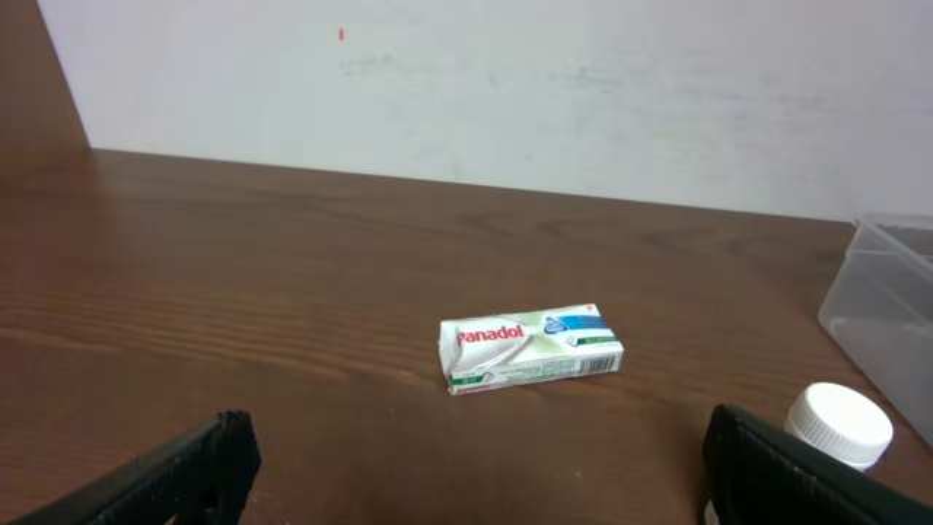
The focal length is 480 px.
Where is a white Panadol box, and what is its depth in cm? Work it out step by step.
Position in the image: (503, 350)
Edges: (440, 359), (614, 334)
Apparent span = √((614 - 440)² + (359 - 334)²) = 176 px
True span ≈ 12.3 cm
Distance from the camera = focal length · true span / apparent span = 480 · 12.3 / 176 = 33.5 cm
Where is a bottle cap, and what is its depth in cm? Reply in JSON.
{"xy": [837, 420], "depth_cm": 17.5}
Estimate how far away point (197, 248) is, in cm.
44.7
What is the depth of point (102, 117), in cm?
60.9
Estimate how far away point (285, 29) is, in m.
0.53
